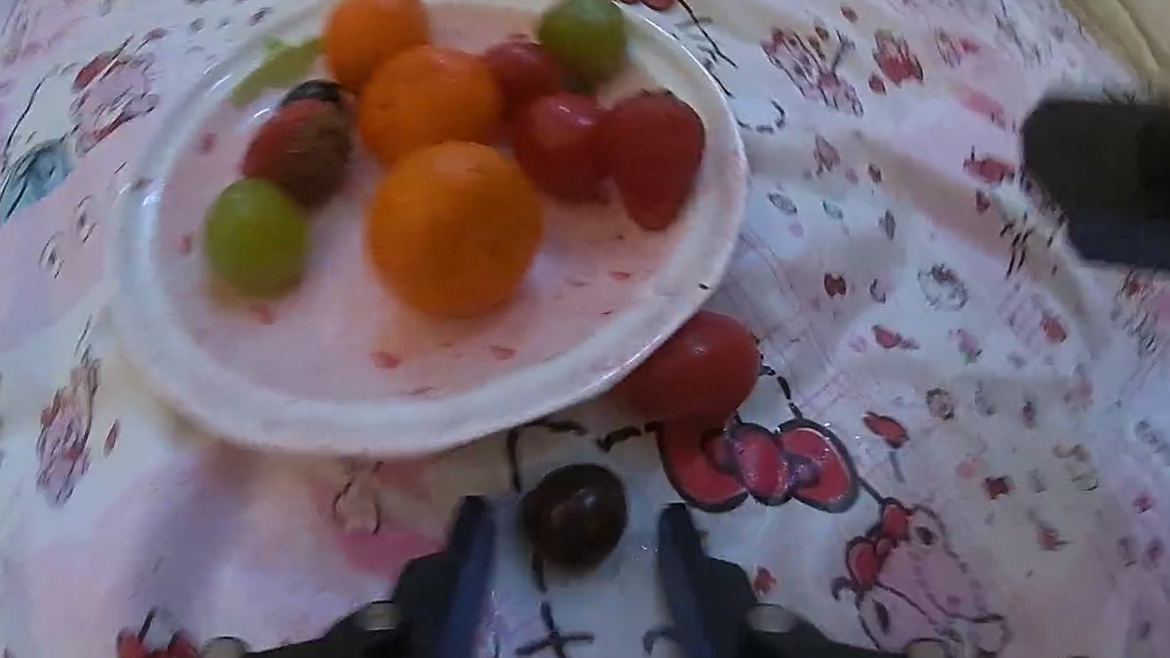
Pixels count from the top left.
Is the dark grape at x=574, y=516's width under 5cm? Yes.
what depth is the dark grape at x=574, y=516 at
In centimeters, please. About 11.8cm.
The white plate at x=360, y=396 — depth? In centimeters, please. About 11.7cm.
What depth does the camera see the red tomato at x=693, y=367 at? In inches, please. About 4.8in.
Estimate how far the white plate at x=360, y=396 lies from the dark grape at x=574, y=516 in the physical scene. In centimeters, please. About 5.6cm.
